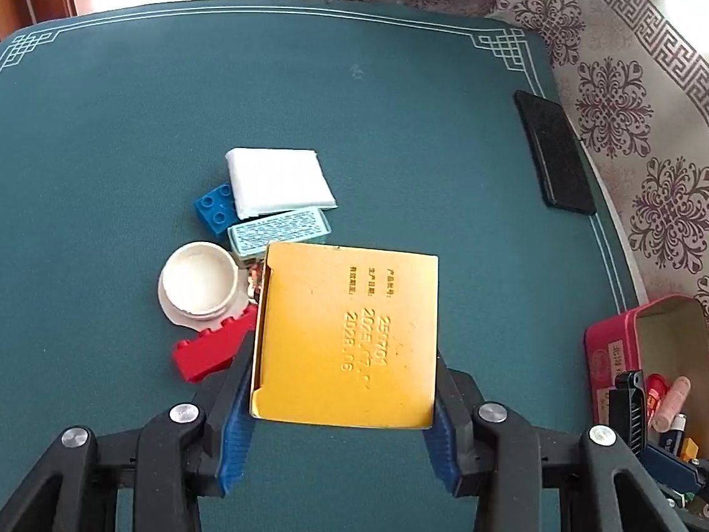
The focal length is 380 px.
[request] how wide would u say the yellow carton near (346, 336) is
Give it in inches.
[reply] 1.8 in
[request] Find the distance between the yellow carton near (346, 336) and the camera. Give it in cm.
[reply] About 9.2 cm.
